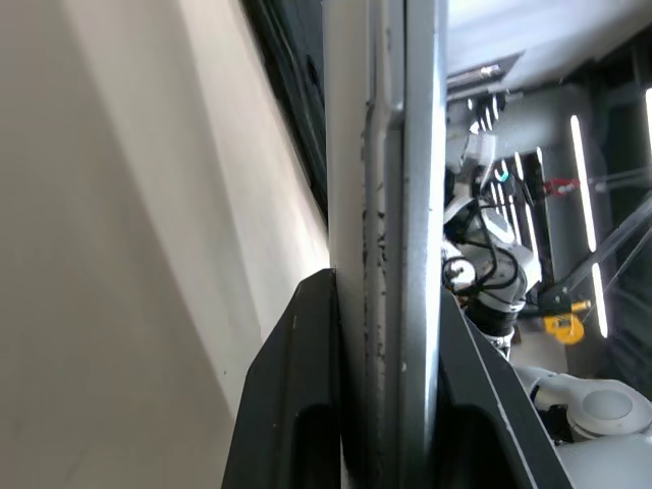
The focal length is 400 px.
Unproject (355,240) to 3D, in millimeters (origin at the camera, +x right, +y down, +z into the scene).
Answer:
(5, 0, 63)

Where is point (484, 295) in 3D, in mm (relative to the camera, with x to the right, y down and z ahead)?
(185, 60, 462)

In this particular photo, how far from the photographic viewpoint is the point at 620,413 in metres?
0.35

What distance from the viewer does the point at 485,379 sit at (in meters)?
0.06

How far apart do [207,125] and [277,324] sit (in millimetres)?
146

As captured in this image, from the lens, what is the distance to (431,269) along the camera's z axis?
5.9 cm

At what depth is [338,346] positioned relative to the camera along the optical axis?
0.218 ft

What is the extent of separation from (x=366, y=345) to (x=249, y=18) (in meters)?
0.34

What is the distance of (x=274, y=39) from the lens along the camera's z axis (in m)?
0.34

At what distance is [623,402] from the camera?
35.7 centimetres

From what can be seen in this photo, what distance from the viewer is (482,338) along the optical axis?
0.239 ft

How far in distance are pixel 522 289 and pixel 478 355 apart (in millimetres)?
429

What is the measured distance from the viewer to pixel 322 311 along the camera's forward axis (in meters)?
0.07

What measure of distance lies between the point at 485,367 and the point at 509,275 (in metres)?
0.42

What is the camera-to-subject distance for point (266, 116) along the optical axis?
0.996ft

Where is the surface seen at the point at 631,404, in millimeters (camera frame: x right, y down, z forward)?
(275, 144, 355)

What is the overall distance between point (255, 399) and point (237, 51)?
0.28 metres
